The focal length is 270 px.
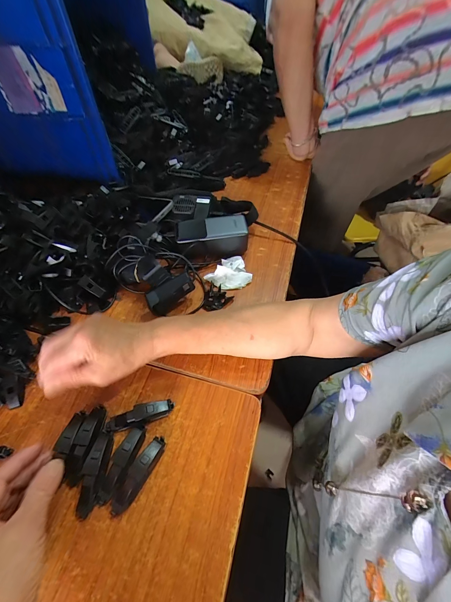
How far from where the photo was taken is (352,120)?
22.45 inches

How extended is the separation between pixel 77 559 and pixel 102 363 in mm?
187

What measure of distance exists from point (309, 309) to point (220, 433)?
190mm

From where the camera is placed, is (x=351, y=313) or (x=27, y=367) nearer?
(x=351, y=313)

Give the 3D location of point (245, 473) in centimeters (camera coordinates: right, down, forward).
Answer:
(2.2, 19.5, 30.0)

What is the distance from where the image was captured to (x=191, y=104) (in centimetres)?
72.7

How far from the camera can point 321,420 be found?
432 mm

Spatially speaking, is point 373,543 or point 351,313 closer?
point 373,543

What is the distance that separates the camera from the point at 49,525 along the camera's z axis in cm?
27.5

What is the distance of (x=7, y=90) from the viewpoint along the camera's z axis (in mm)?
477

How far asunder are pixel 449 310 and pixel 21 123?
29.01 inches

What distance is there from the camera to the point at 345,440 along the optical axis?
0.267 metres

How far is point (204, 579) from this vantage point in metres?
0.252

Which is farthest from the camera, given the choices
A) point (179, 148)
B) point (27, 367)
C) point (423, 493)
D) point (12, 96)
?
point (179, 148)

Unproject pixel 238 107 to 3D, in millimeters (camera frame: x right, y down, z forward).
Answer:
(45, -639, 882)

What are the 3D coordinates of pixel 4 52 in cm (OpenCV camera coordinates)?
(-36.3, -40.8, 43.7)

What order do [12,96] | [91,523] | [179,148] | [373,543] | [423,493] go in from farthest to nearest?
[179,148], [12,96], [91,523], [373,543], [423,493]

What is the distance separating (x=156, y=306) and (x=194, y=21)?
126.5 cm

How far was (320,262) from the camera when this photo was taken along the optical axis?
941mm

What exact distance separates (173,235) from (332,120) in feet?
1.497

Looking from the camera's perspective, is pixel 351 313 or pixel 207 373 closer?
pixel 351 313

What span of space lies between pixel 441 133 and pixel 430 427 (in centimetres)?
61.1

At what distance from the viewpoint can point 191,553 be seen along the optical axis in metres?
0.261
